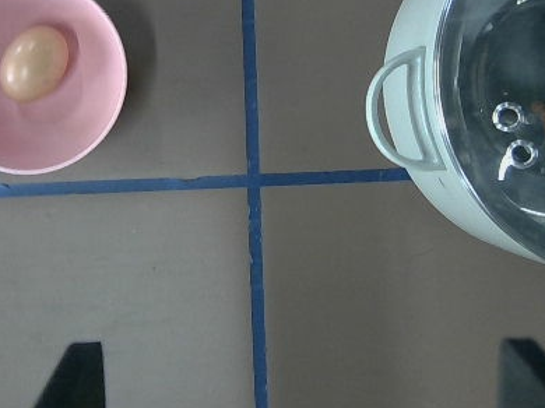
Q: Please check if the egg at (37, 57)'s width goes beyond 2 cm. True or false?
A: true
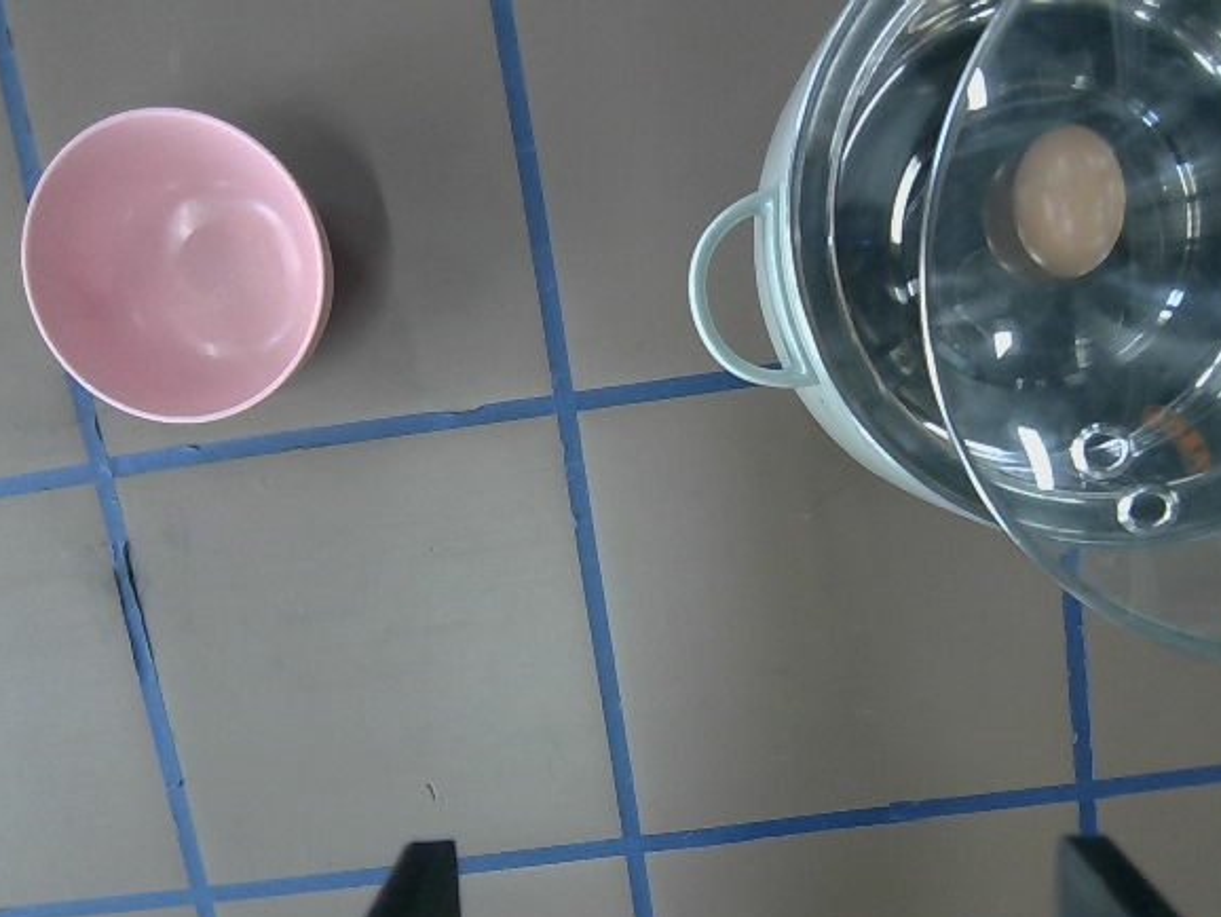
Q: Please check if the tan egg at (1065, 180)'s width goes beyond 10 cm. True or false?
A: false
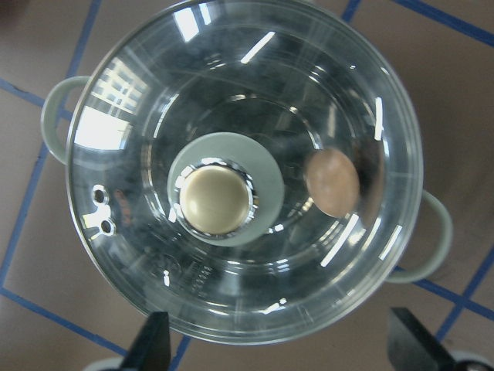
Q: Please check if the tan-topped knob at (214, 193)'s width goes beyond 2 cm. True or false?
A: true
